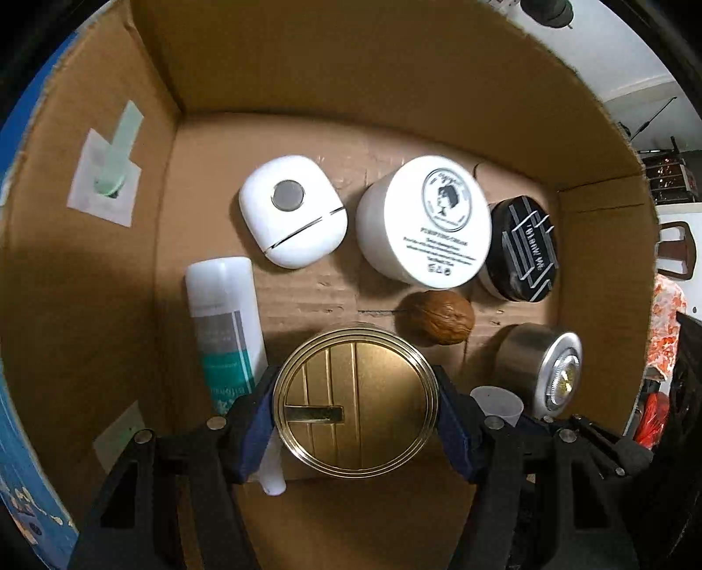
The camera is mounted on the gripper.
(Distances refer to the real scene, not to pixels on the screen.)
The estimated distance from the point at (x=293, y=511) to the point at (x=433, y=275) is 0.15 meters.
The point at (x=126, y=352) and the point at (x=554, y=350) are 0.24 meters apart.
The scene depth at the point at (x=486, y=251) is 0.13 meters.
Between the point at (x=320, y=71) and the point at (x=438, y=475), the distance is 0.26 meters.
